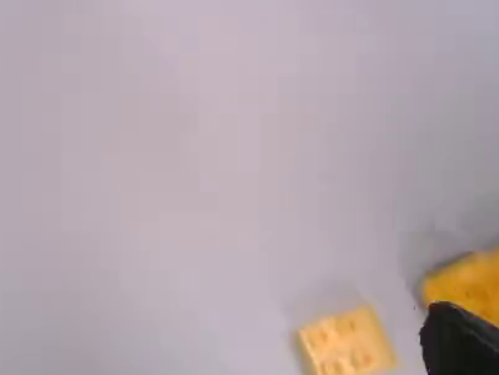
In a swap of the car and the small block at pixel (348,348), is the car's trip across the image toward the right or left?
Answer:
left
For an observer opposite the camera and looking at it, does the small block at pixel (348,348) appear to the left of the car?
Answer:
no
